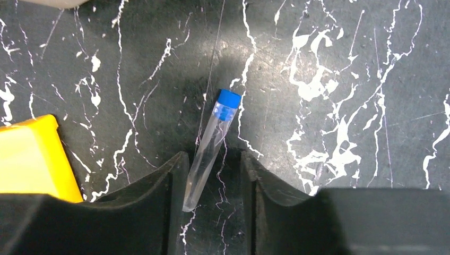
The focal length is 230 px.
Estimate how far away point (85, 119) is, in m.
0.147
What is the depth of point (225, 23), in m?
0.135
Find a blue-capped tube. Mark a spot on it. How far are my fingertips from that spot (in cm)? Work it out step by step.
Where the fingertips would meet: pixel (213, 157), depth: about 14.9 cm
Blue-capped tube: pixel (227, 103), depth: about 13.8 cm
Ahead = object depth - fingertip depth = 13.8 - 14.9 = -1.1 cm
Right of the fingertips: about 0.9 cm
Down from the fingertips: about -3.3 cm
Total distance = sqrt(ahead^2 + right^2 + down^2) = sqrt((-1.1)^2 + 0.9^2 + (-3.3)^2) = 3.6 cm
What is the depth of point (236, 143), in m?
0.151
